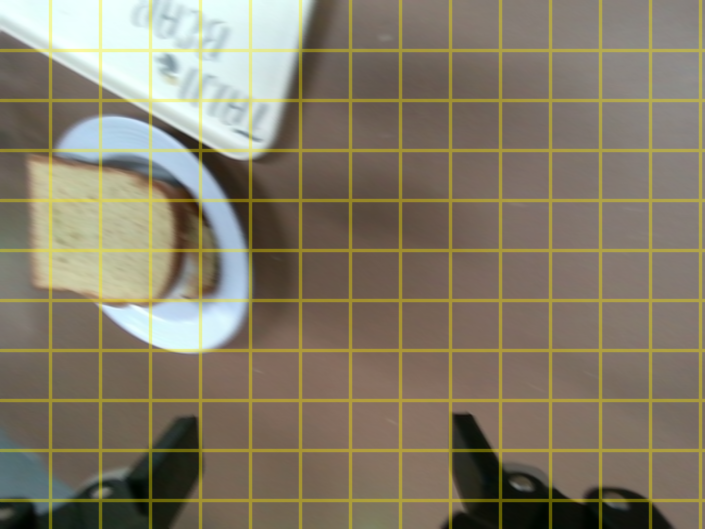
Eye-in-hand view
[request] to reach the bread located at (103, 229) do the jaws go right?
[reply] no
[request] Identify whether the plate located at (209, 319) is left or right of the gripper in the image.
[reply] left
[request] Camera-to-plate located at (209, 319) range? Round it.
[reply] 39 centimetres
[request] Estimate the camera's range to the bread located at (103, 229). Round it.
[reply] 34 centimetres
